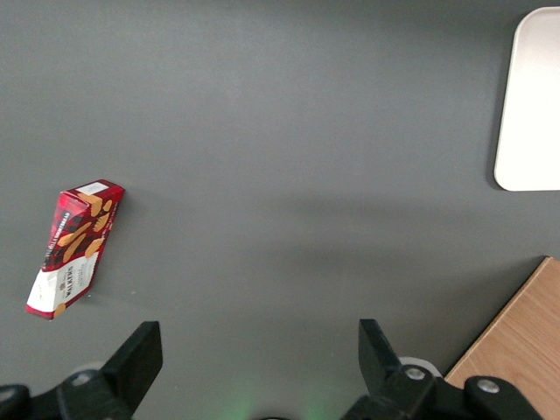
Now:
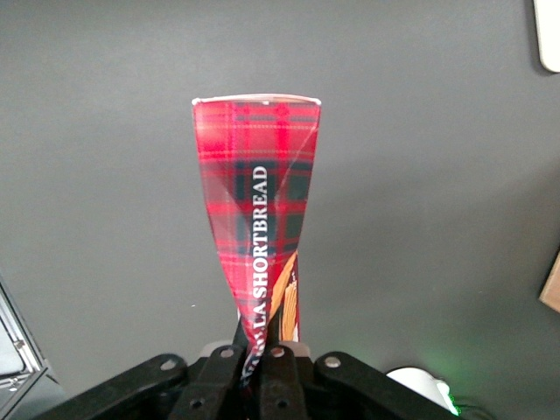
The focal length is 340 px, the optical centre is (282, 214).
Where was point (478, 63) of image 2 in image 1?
[435, 156]
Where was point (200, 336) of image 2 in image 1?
[91, 327]
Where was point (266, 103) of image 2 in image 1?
moved
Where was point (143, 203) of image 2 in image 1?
[68, 182]
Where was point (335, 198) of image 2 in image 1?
[260, 238]
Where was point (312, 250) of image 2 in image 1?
[224, 280]
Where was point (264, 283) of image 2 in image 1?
moved
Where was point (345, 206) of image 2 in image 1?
[267, 249]
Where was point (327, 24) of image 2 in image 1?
[299, 70]
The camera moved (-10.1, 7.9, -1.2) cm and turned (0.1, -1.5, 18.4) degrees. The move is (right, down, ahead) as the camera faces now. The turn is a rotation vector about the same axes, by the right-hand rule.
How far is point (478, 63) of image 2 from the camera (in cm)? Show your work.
In image 1: (435, 156)
Lens distortion: small
Without the rotation = (435, 156) rotated by (-0.1, 1.5, -18.4) degrees = (419, 109)
Parallax in x = 419 - 478 = -59 px
Pixels from centre = 419 - 282 = 137 px
Depth = (focal length * move right - pixels from centre * move ahead) / parallax = (340 * (-10.1) - 137 * (-1.2)) / (-59) = (-3434 - (-164.4)) / (-59) = -3269.6 / (-59) = 55.4 cm
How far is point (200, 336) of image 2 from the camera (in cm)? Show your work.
In image 1: (91, 327)
Lens distortion: small
Without the rotation = (91, 327) rotated by (-0.1, 1.5, -18.4) degrees = (147, 379)
Parallax in x = 147 - 200 = -53 px
Pixels from centre = 147 - 282 = -135 px
Depth = (focal length * move right - pixels from centre * move ahead) / parallax = (340 * (-10.1) - (-135) * (-1.2)) / (-53) = (-3434 - 162) / (-53) = -3596 / (-53) = 67.8 cm
